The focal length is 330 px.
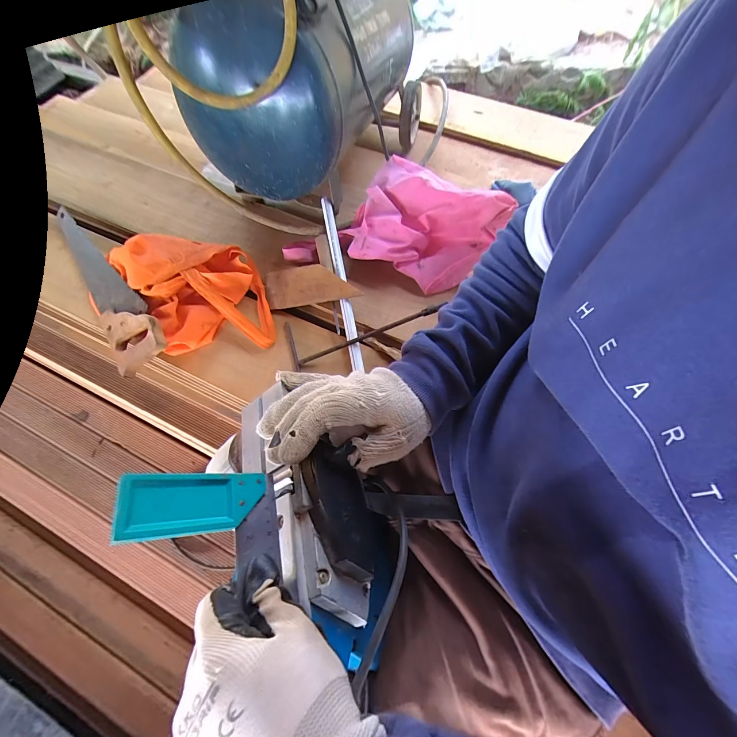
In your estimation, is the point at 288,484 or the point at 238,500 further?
the point at 288,484

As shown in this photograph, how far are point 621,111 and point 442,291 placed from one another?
426 millimetres

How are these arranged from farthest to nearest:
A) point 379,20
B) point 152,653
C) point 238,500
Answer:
1. point 379,20
2. point 152,653
3. point 238,500

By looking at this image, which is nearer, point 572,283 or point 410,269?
point 572,283

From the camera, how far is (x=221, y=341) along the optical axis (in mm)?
632

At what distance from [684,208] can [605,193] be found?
48 mm

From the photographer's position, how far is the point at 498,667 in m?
0.277

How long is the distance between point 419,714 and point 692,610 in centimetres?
21.7

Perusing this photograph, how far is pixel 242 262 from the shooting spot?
0.648 metres

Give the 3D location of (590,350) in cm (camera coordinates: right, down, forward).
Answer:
(13.8, -1.1, 20.9)

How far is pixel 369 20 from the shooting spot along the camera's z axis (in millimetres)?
672

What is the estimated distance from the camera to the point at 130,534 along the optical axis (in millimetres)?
203

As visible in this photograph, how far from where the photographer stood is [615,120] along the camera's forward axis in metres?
0.218

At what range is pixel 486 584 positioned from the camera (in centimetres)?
31.0

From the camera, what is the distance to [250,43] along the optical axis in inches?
19.45

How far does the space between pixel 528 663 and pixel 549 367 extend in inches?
9.89

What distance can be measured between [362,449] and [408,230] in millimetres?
472

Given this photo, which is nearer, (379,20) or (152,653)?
(152,653)

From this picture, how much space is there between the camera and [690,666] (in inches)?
7.22

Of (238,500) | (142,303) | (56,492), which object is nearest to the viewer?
(238,500)

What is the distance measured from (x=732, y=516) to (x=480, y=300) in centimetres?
24.8

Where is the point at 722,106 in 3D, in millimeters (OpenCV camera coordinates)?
(161, -119, 152)

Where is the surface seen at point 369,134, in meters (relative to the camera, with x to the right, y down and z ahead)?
(0.002, -0.598, 0.855)
